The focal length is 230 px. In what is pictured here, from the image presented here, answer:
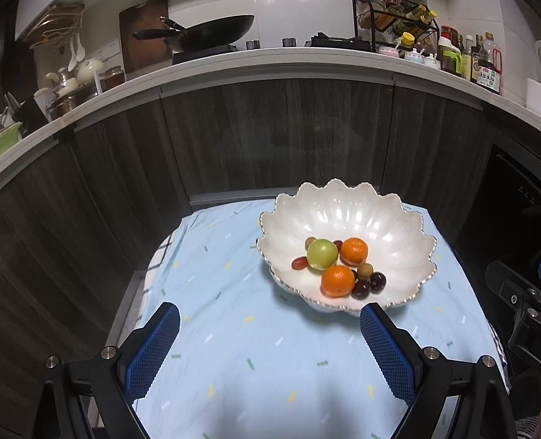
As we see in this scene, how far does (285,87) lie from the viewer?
49.2 centimetres

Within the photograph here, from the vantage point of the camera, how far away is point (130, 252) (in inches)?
32.92

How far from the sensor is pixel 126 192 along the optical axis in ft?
2.173

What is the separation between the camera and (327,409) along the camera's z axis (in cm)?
19.4

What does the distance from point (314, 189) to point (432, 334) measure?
332mm

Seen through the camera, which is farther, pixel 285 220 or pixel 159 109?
pixel 159 109

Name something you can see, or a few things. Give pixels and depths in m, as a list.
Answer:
- bowl [348,218]: 0.439 m
- desk [235,361]: 0.253 m

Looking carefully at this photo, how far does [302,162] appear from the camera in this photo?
0.617 m

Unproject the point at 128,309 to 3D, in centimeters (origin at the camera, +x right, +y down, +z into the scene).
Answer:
(-61.7, 37.3, 81.2)

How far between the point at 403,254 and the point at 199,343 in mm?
354

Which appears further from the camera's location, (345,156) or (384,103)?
(345,156)

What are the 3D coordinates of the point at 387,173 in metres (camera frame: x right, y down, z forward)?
(0.349, -0.144, 0.624)

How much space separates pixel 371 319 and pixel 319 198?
0.367m

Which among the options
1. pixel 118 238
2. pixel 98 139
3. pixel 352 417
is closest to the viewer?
pixel 352 417

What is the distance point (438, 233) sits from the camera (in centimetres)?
39.0

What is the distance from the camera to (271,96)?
0.508 meters

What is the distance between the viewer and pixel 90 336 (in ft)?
1.809

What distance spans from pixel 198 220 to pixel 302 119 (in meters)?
0.350
